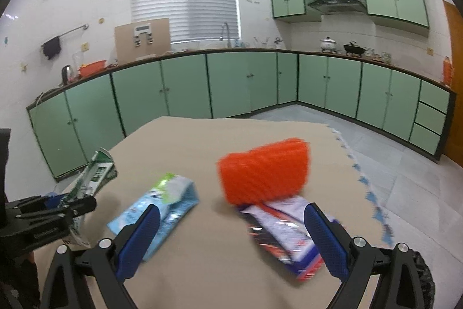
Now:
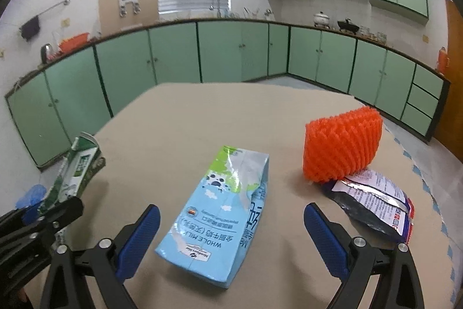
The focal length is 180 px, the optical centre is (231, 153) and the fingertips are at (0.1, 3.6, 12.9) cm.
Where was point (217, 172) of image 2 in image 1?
[158, 189]
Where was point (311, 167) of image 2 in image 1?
[226, 191]
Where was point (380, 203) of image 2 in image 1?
[286, 229]
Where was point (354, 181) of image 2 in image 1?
[269, 206]
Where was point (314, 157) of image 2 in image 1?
[227, 184]
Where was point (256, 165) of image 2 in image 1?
[183, 187]
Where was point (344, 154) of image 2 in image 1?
[259, 182]
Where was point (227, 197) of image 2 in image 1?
[159, 206]
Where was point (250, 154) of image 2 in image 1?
[182, 179]
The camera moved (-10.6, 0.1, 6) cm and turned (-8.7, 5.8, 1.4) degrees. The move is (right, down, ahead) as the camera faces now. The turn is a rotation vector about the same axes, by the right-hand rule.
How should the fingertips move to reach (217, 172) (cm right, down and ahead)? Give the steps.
In image 1: (158, 189)
Lens distortion: too large to triangulate
Depth ≈ 14.5 cm
Right of the camera = (x − centre x) × depth ÷ focal length = (217 − 231) × 14.5 ÷ 180 = -1.1 cm
Down from the camera = (y − centre y) × depth ÷ focal length = (172 − 153) × 14.5 ÷ 180 = 1.5 cm
Offset = (right, down, depth) − fingertips = (-1.1, 1.5, 14.5) − (0.1, 3.6, 12.9) = (-1.2, -2.1, 1.6) cm
Is that point where the fingertips would close? no
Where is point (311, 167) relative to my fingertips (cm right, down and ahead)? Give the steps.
In image 1: (226, 191)
Lens distortion: small
With the camera's turn undone = (226, 191) rotated by (8.7, -5.8, -1.4) degrees = (208, 164)
Parallax in x = 208 − 311 = -103 px
Pixels from centre = 208 − 231 = -23 px
Depth = (focal length × move right − pixels from centre × move ahead) ÷ parallax = (180 × (-10.6) − (-23) × 6) ÷ (-103) = (-1908 − (-138)) ÷ (-103) = -1770 ÷ (-103) = 17.2 cm
Right of the camera ≈ 8.2 cm
Down from the camera ≈ 1.4 cm
Offset = (right, down, depth) − fingertips = (8.2, 1.4, 17.2) − (0.1, 3.6, 12.9) = (8.1, -2.2, 4.3) cm
Is that point where the fingertips would close? no
